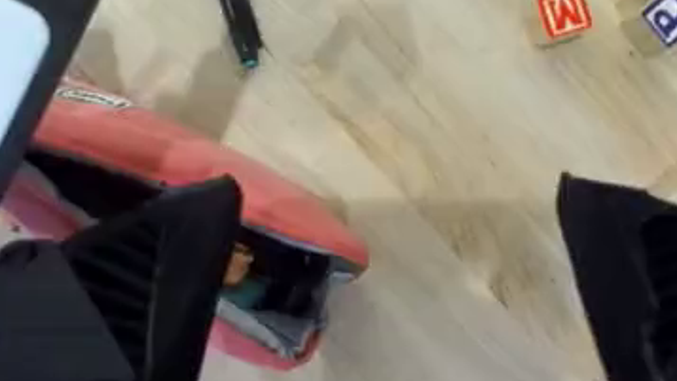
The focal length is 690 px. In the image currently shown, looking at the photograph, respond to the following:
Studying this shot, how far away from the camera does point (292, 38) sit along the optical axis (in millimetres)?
431

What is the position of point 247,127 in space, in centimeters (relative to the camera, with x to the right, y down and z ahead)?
(-5.5, -3.9, 43.0)

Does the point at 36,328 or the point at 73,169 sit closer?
the point at 36,328

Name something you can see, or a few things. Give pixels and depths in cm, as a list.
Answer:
- table (406, 139): 43.5 cm
- bag (277, 207): 36.2 cm

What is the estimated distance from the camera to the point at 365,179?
0.43m

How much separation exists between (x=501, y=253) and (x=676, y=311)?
0.31 meters

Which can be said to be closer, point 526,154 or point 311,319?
point 311,319

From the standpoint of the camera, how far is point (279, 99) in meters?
0.43

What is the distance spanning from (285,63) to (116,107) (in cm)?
10.3

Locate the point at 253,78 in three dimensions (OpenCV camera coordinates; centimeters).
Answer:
(-5.2, -6.9, 43.0)

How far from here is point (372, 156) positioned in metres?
0.43

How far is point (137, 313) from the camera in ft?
0.45

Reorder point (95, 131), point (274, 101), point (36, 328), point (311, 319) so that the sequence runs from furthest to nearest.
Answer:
1. point (274, 101)
2. point (311, 319)
3. point (95, 131)
4. point (36, 328)

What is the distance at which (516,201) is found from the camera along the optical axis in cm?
43.9

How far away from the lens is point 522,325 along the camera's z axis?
0.44 meters

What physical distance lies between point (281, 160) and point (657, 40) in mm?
247

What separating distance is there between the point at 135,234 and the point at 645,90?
38.6 centimetres

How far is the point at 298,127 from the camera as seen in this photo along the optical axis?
431 millimetres
